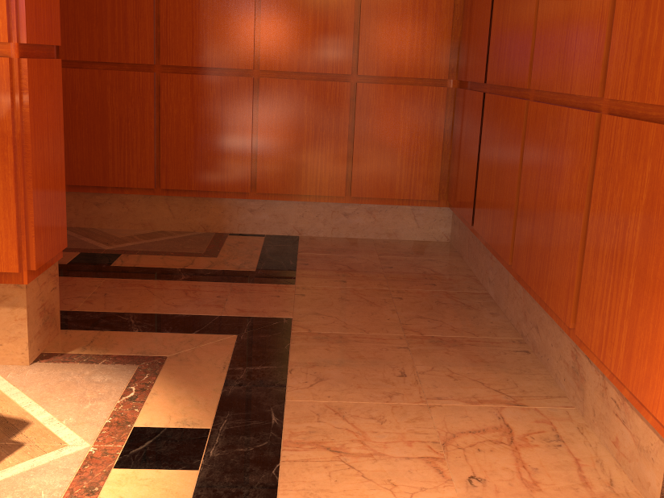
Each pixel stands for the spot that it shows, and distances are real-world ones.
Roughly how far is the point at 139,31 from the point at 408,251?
219 centimetres

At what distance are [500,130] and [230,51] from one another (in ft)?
6.29

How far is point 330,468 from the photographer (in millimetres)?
2120

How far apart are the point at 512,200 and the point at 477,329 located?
2.02 feet

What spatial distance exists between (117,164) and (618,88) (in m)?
3.39

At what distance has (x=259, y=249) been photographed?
14.7 ft

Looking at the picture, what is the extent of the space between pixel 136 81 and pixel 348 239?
171 cm

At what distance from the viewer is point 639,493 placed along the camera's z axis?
206cm

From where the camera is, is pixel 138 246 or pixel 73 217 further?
pixel 73 217

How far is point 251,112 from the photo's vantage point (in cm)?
460

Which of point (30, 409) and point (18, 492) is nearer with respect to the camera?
point (18, 492)

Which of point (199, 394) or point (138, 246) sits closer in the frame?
point (199, 394)

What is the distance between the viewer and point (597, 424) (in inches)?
93.5

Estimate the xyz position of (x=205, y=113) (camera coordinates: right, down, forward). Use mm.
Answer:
(-819, -877, 4592)

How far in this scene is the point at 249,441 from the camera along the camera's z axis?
2.25 metres

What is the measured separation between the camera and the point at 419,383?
2698mm

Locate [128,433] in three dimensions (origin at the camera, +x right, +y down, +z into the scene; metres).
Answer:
(-0.63, 0.57, 2.26)

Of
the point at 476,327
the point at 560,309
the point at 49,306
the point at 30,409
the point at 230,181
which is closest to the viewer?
the point at 30,409

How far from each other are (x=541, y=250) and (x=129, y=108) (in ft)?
9.52

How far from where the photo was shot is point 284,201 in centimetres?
480

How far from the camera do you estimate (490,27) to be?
3894mm

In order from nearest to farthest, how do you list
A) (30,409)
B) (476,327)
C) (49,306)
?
1. (30,409)
2. (49,306)
3. (476,327)

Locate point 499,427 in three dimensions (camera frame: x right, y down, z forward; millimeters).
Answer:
(558, 594, 2400)
